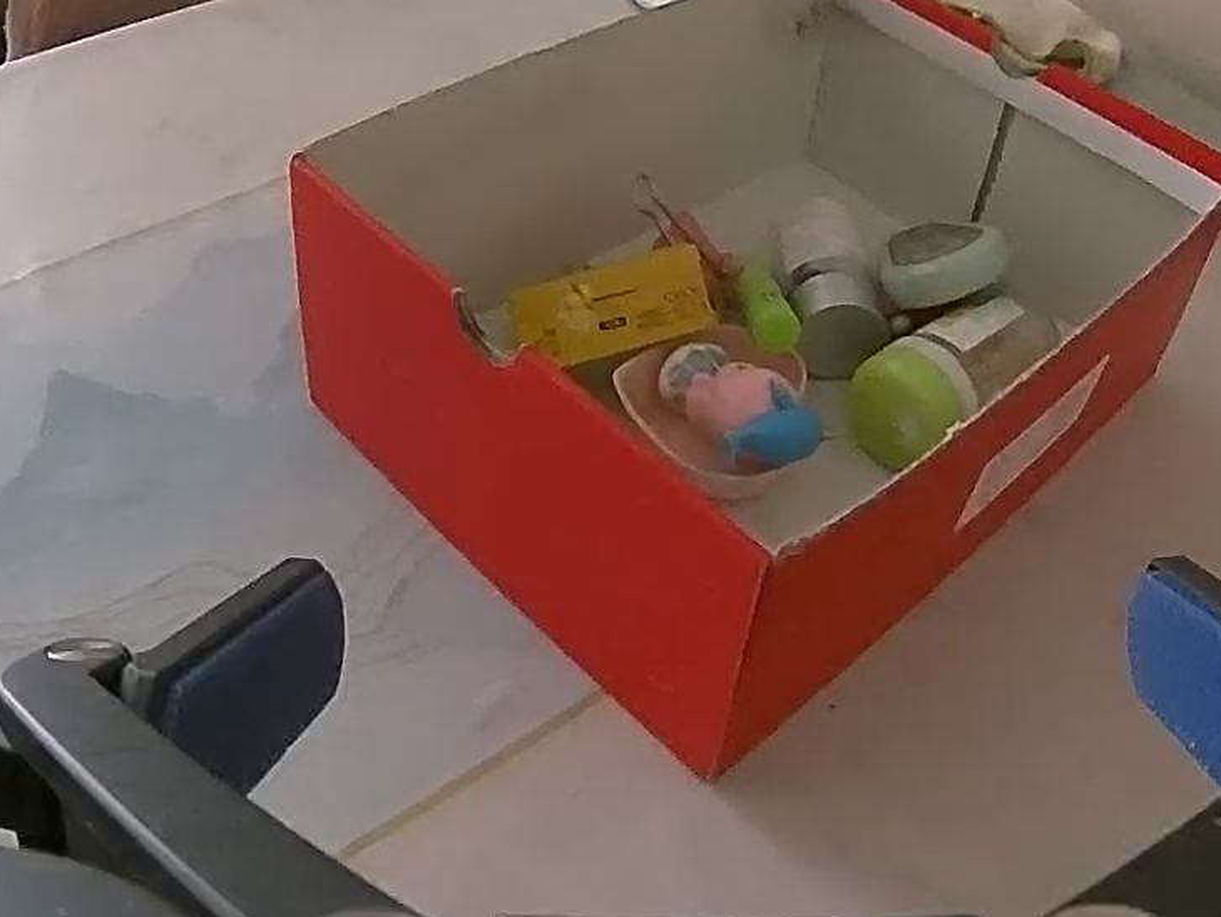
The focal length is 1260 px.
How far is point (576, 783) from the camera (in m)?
0.34
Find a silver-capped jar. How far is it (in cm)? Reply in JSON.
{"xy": [837, 271], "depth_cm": 47.4}
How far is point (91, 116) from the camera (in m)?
0.56
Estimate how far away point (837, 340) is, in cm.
46.7
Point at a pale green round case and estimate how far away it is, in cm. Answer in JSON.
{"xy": [945, 263], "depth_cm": 46.5}
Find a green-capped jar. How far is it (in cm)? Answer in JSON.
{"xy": [920, 389], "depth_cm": 42.7}
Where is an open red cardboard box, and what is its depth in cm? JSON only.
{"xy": [586, 497], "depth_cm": 32.4}
